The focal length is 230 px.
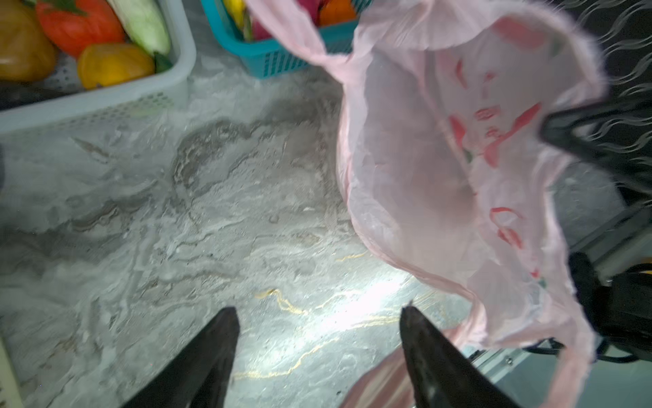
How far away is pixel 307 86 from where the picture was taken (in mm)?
360

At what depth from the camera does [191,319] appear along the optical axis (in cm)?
28.1

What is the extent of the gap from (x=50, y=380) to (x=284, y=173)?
33.5 centimetres

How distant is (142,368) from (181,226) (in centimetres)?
15.5

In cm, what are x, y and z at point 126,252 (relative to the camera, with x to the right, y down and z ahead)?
(-23.8, 7.0, 28.0)

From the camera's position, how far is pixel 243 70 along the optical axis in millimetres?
344

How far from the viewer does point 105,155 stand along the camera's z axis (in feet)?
0.955

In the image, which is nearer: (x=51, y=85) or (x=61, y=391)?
(x=61, y=391)

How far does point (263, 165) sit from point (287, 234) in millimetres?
99

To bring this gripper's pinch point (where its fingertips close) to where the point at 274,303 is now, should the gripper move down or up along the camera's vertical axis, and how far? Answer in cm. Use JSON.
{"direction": "down", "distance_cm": 8.8}

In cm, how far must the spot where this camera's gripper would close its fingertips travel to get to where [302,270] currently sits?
22.9

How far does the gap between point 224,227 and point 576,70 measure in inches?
13.79

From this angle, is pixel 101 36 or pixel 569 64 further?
pixel 101 36

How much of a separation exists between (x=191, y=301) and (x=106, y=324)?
3.56 inches

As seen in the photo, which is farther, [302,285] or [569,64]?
[302,285]

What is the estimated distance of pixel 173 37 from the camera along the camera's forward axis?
0.269 meters

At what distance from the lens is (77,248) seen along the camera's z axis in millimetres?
271

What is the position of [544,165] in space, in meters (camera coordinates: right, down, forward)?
(0.157, -0.016, 0.159)

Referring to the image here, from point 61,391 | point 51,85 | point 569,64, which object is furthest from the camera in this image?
point 51,85

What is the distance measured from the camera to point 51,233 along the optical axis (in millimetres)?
268

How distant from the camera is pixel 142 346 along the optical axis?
0.268 metres

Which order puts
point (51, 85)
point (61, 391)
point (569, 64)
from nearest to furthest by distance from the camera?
point (569, 64)
point (61, 391)
point (51, 85)

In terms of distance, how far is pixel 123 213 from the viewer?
28.6 centimetres

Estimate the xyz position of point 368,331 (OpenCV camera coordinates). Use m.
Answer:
(0.067, 0.184, 0.320)

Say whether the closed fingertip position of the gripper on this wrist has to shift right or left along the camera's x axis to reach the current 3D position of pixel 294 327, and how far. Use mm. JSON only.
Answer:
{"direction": "left", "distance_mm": 34}

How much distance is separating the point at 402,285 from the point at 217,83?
0.390m

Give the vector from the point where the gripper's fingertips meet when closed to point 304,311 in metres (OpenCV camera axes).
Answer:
(-0.021, 0.101, 0.214)
